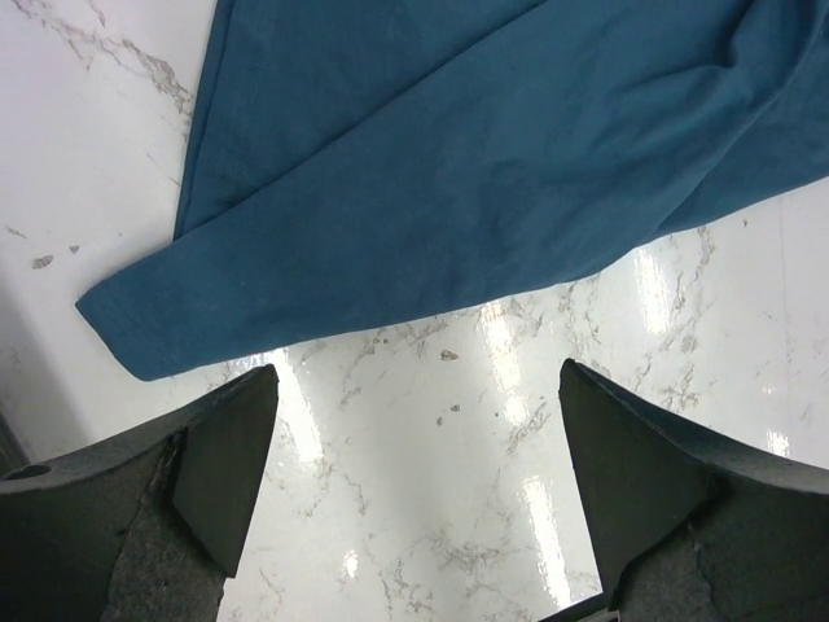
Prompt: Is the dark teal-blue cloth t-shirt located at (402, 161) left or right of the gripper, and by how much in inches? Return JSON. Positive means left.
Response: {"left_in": 0.3}

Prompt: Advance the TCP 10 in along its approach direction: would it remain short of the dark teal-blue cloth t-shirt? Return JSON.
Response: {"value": false}

